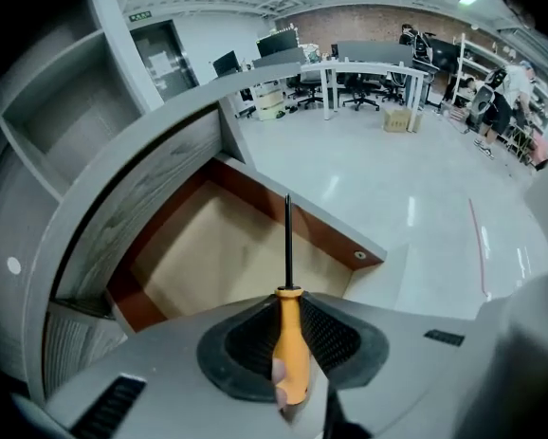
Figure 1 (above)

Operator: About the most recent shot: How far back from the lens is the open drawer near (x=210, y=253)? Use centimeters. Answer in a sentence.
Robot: Looking through the camera, the open drawer near (x=210, y=253) is about 15.7 centimeters away.
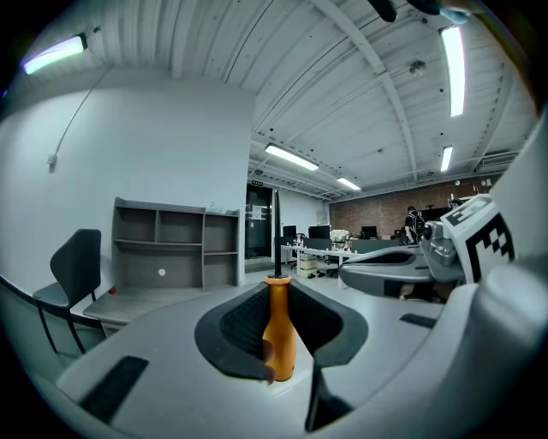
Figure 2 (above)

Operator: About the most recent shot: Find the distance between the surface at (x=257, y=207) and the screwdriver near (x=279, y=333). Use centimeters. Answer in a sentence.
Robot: In the real scene, the surface at (x=257, y=207) and the screwdriver near (x=279, y=333) are separated by 415.9 centimeters, point to point.
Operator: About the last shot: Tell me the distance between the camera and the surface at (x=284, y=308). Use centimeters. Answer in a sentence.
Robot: The camera sees the surface at (x=284, y=308) at a depth of 9.5 centimeters.
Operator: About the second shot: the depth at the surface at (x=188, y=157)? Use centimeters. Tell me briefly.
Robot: The surface at (x=188, y=157) is at a depth of 86.2 centimeters.
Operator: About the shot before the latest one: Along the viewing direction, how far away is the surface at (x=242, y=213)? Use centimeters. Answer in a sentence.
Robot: Looking through the camera, the surface at (x=242, y=213) is about 18.1 centimeters away.
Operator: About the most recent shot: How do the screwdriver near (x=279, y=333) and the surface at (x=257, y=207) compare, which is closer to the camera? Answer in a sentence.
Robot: Comparing the screwdriver near (x=279, y=333) and the surface at (x=257, y=207), the smaller distance from the camera belongs to the screwdriver near (x=279, y=333).
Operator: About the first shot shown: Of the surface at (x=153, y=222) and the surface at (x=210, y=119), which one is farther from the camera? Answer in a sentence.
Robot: Of the surface at (x=210, y=119) and the surface at (x=153, y=222), the one sitting further away is the surface at (x=153, y=222).
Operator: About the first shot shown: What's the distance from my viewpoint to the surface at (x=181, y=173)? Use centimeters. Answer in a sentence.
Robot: As far as I can tell, the surface at (x=181, y=173) is 11.8 centimeters from the camera.
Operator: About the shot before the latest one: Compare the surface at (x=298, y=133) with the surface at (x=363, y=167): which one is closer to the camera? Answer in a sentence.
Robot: Of the two, the surface at (x=298, y=133) and the surface at (x=363, y=167), the one nearest the camera is the surface at (x=363, y=167).
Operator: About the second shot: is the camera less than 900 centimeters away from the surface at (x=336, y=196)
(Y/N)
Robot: Y.
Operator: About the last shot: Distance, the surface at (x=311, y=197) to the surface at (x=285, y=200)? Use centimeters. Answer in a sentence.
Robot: The Euclidean distance from the surface at (x=311, y=197) to the surface at (x=285, y=200) measures 136.6 centimeters.
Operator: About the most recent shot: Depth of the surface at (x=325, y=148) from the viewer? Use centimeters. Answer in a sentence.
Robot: The surface at (x=325, y=148) lies at roughly 246.4 centimeters from the camera.
